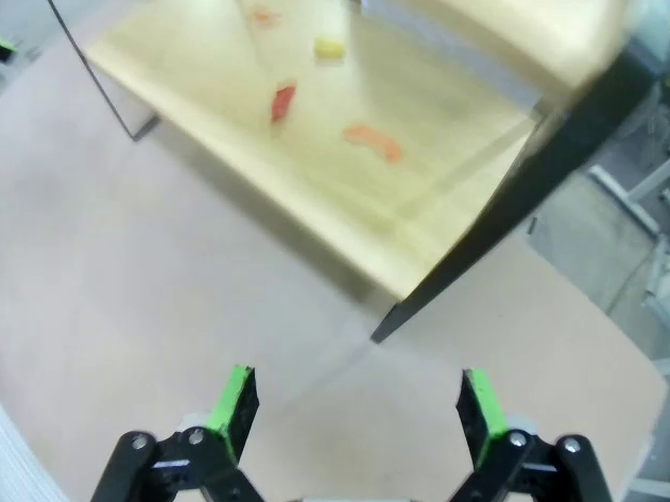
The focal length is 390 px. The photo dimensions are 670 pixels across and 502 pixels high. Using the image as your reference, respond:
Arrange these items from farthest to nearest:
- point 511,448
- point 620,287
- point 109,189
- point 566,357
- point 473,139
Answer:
point 620,287 → point 109,189 → point 566,357 → point 473,139 → point 511,448

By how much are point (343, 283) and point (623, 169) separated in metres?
1.52

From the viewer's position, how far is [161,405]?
1.208 ft

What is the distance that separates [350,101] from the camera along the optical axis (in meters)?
0.27

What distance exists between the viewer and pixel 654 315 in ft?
3.55

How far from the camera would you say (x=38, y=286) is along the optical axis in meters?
0.43

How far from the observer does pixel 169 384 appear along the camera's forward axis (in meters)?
0.38

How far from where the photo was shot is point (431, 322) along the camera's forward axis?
375 mm

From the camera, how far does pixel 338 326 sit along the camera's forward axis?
38.2 centimetres

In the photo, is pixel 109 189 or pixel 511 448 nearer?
pixel 511 448

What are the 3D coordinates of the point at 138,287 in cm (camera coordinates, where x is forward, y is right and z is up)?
(41.3, -23.0, -4.1)

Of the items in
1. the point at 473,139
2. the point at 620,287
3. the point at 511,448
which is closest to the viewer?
the point at 511,448

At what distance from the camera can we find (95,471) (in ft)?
1.13

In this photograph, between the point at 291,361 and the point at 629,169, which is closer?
the point at 291,361

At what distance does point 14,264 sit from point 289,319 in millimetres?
443

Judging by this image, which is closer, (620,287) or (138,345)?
(138,345)

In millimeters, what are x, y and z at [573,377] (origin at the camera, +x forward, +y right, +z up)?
(340, 253, -131)

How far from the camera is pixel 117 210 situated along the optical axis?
0.45 m

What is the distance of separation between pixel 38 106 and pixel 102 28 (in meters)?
0.20

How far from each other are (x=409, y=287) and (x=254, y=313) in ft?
0.71

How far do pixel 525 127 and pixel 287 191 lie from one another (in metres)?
0.18

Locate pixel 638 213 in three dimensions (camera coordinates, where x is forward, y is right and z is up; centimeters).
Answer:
(121.4, 122.2, 15.8)

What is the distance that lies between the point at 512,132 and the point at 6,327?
0.66m
